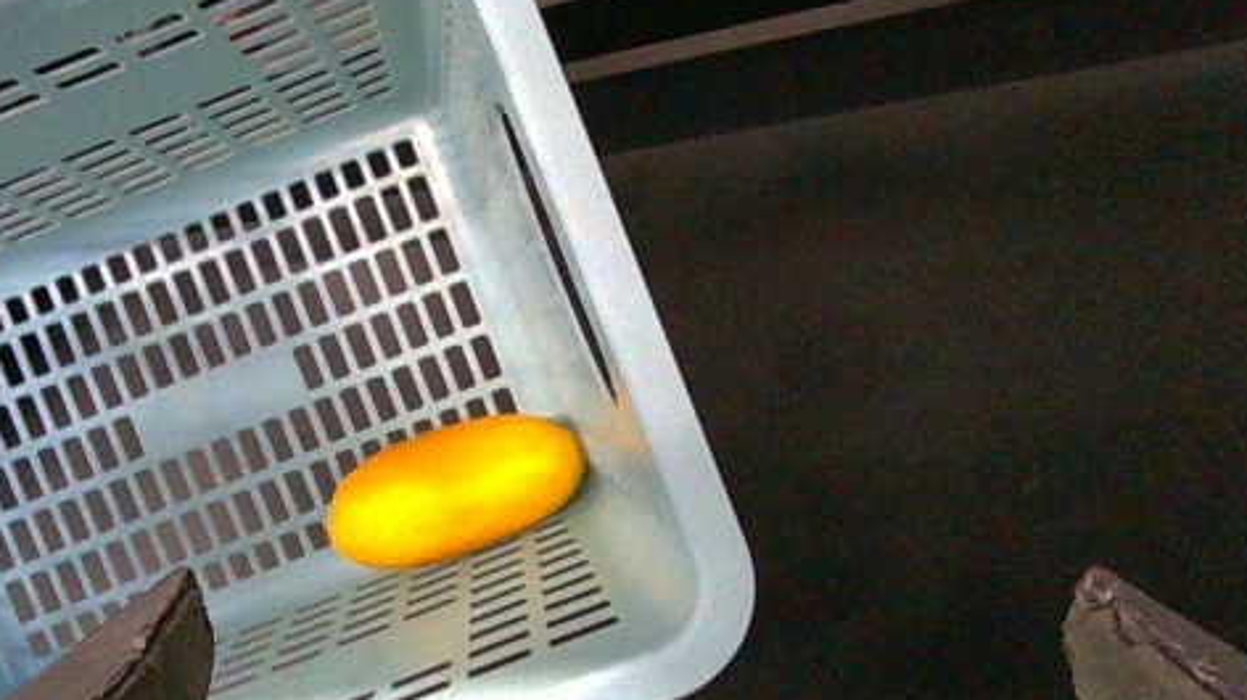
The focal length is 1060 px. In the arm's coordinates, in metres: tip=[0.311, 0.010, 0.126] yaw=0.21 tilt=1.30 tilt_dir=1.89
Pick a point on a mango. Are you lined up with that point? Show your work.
Mango: at (453, 490)
Going straight down, the gripper lands: below the picture
Gap right in the picture: about -0.144 m
Gap up in the picture: about 0.220 m
Picture right, in the arm's axes = (cos(yaw), sin(yaw)) = (cos(0.21), sin(0.21)) = (0.978, 0.208)
Picture up, in the arm's axes = (-sin(yaw), cos(yaw)) = (-0.208, 0.978)
Move = gap right * picture right + gap up * picture up = -0.144 * (0.978, 0.208) + 0.220 * (-0.208, 0.978) = (-0.187, 0.185) m
Goal = tip + move = (0.311, 0.010) + (-0.187, 0.185) = (0.124, 0.195) m
Length of the move = sqrt((-0.187)^2 + 0.185^2) = 0.263 m
Lined up (within 0.02 m)? 0.263 >= 0.02, so no
